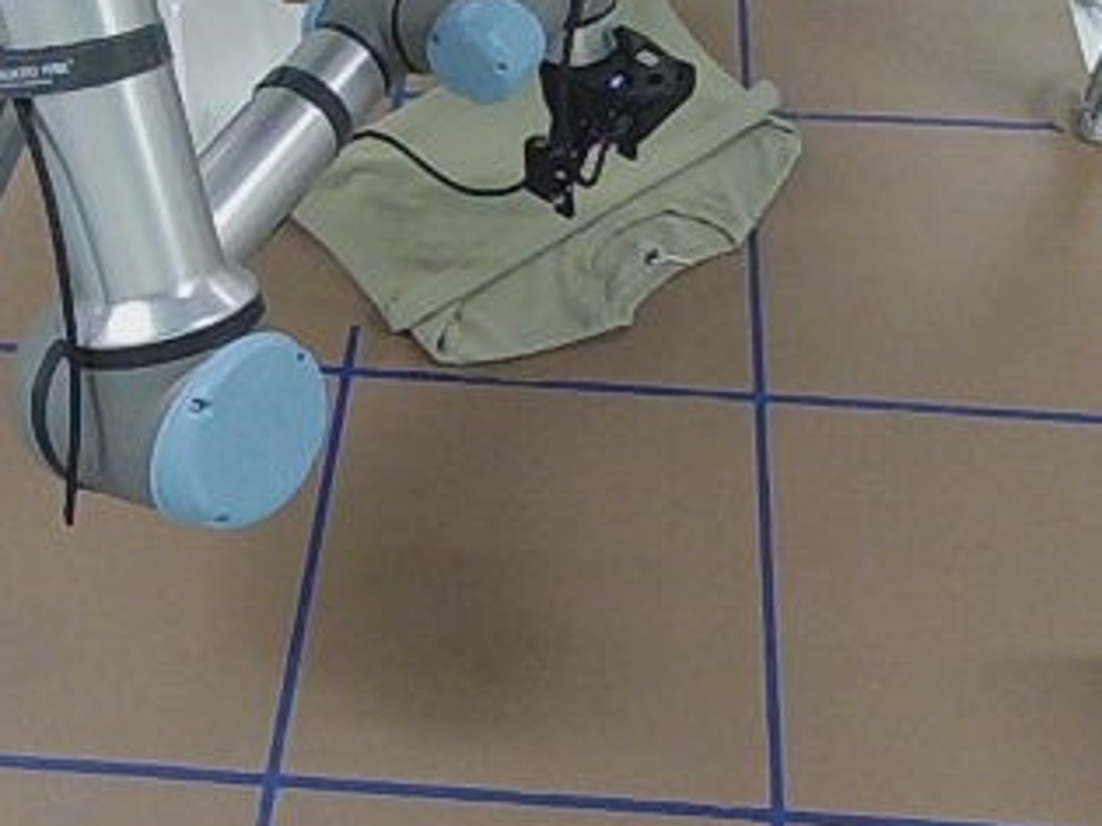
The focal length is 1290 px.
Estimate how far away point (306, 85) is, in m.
0.95
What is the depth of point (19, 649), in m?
1.08
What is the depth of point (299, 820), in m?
1.00
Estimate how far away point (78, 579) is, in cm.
112.2
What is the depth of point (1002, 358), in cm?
126.4
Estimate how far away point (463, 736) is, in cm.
104.1
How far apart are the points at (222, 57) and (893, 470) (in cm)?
82.1
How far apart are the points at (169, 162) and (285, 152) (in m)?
0.25
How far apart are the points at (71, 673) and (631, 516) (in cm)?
49.4
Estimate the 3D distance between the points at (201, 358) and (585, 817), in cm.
50.7
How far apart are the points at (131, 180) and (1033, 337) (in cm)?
93.1
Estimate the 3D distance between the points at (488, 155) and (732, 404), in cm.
40.1
